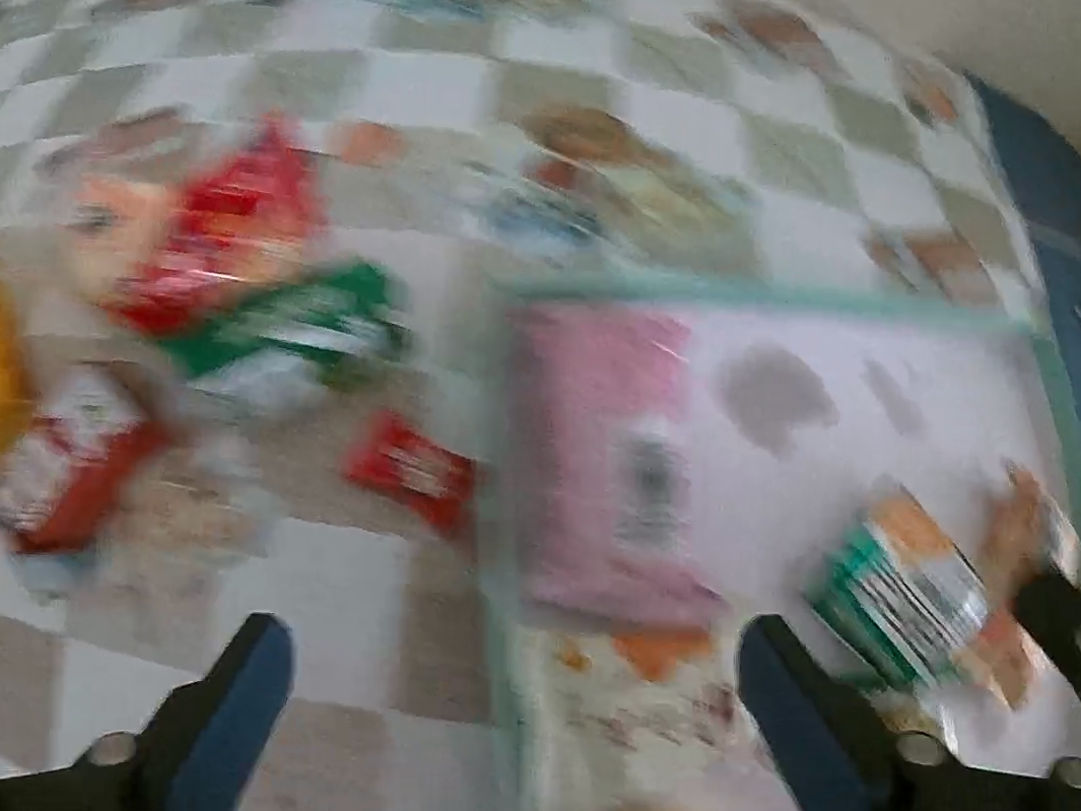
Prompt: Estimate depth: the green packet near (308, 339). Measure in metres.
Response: about 0.186 m

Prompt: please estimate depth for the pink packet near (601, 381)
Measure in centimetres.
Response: about 18.8 cm

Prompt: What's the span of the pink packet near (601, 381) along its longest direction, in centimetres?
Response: about 10.3 cm

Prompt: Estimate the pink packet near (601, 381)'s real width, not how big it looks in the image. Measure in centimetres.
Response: about 5.1 cm

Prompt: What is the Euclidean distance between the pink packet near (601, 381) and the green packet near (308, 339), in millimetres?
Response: about 92 mm

